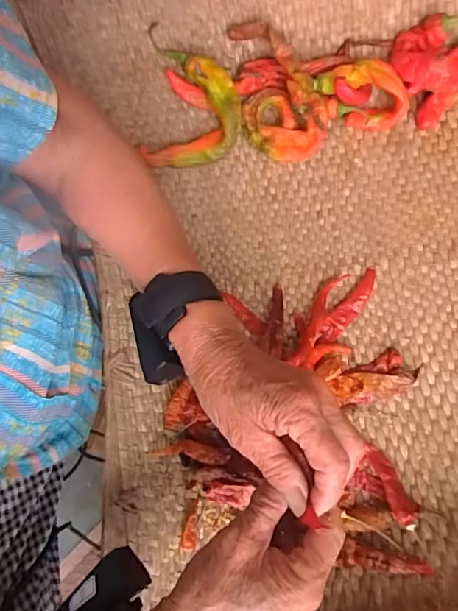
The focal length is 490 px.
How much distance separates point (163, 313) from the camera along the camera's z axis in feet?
1.068

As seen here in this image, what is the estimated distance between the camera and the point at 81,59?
1.519 ft

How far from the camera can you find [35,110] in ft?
0.871

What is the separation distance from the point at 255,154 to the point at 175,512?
34.2 centimetres

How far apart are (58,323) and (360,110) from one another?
341 millimetres

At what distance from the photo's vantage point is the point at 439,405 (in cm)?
43.7

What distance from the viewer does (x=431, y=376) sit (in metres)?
0.442

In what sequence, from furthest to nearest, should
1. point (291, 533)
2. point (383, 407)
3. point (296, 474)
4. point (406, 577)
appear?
1. point (383, 407)
2. point (406, 577)
3. point (291, 533)
4. point (296, 474)

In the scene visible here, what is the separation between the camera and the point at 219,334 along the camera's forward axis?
32.1cm

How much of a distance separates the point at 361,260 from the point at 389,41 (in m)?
0.221

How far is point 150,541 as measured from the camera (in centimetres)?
40.3

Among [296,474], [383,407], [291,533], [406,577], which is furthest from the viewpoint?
[383,407]

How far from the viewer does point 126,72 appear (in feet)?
1.562

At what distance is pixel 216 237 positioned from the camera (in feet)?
1.547

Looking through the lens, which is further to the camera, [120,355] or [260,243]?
[260,243]

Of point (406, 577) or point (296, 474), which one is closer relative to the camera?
point (296, 474)

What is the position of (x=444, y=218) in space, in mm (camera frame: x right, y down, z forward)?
(207, -84, 471)

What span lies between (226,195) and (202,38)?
0.504 feet

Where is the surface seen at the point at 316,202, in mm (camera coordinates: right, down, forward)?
(85, -100, 478)

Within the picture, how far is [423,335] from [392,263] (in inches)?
2.85

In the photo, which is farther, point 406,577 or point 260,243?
point 260,243

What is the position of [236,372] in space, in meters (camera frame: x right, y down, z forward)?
(0.005, 0.042, 0.304)

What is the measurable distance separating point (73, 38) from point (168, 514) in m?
0.441
